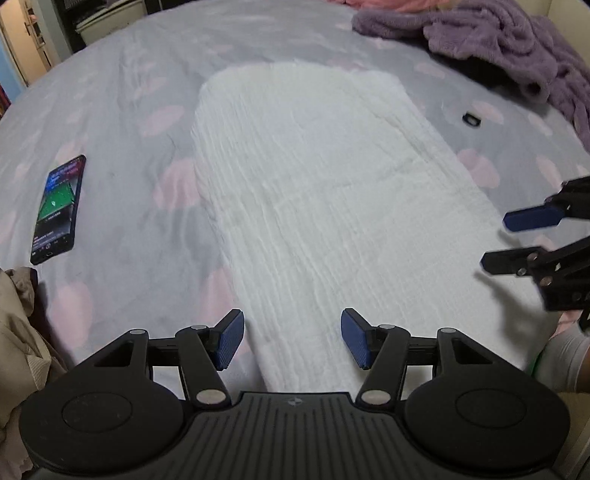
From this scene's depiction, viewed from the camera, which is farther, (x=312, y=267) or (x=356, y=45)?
(x=356, y=45)

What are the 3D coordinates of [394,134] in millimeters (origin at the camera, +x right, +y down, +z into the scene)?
(115, -123, 296)

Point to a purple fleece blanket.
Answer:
(500,38)

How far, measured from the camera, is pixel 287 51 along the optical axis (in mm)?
476

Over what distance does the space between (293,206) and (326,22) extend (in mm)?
668

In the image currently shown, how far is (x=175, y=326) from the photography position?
216 millimetres

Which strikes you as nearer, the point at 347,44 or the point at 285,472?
the point at 285,472

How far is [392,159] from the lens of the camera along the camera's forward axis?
274mm

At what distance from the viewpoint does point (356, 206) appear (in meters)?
0.25

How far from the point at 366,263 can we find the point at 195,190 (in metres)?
0.19

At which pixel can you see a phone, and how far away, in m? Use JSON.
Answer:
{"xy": [58, 210], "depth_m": 0.279}

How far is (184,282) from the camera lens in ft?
0.78

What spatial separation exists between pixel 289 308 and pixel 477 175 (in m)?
0.28

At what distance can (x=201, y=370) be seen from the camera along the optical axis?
0.07 m

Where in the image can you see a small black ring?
[472,119]

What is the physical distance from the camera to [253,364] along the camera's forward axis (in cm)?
20.1

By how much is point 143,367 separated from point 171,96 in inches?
18.51

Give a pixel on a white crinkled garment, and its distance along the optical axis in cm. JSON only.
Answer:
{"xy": [323, 193], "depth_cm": 25.7}

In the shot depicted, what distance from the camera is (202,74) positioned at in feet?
1.43

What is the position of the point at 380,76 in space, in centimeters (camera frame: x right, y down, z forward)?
(12.7, -24.4, 35.5)

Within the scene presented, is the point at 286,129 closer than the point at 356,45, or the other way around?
the point at 286,129
